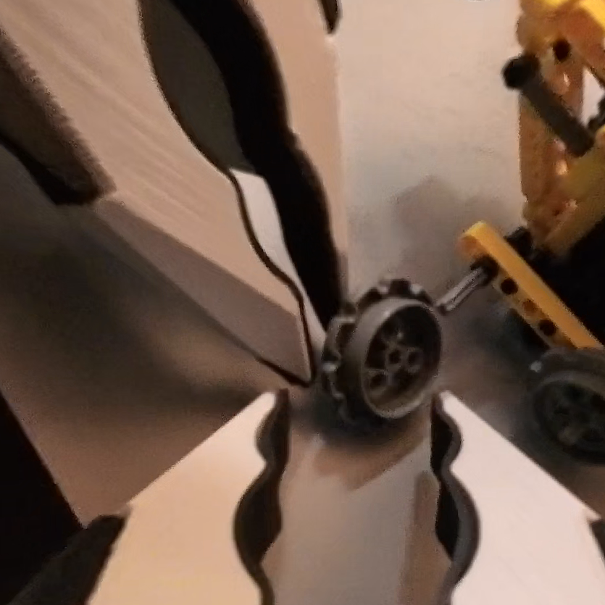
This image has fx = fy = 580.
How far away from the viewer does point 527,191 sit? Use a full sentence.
Along the camera's viewing axis, point 527,191 is 19.1 centimetres out.

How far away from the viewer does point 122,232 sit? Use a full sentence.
Along the camera's viewing axis, point 122,232 is 11.3 centimetres out.

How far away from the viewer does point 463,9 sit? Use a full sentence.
Along the camera's viewing axis, point 463,9 is 26.3 centimetres out.

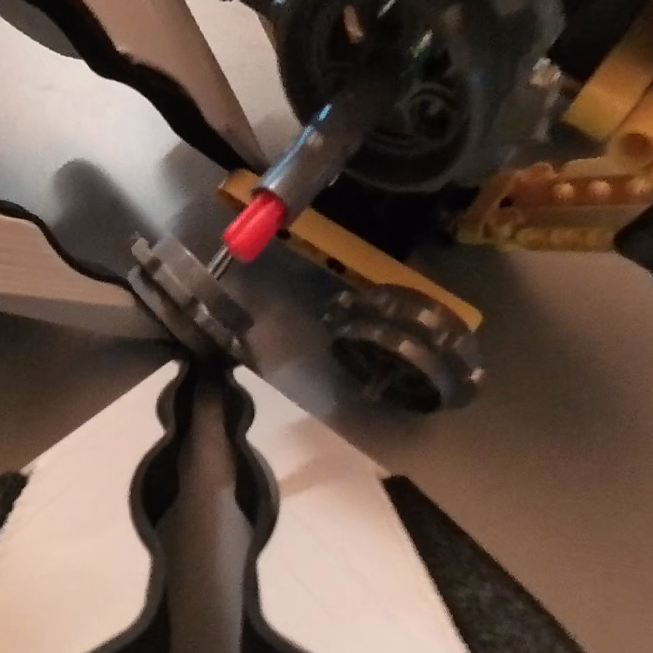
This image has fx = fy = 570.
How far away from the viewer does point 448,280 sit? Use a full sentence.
Along the camera's viewing axis, point 448,280 is 17.5 centimetres out.

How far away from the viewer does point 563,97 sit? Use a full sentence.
Along the camera's viewing axis, point 563,97 is 10.3 centimetres out.

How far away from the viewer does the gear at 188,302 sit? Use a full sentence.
Along the camera's viewing axis, the gear at 188,302 is 13.3 centimetres out.

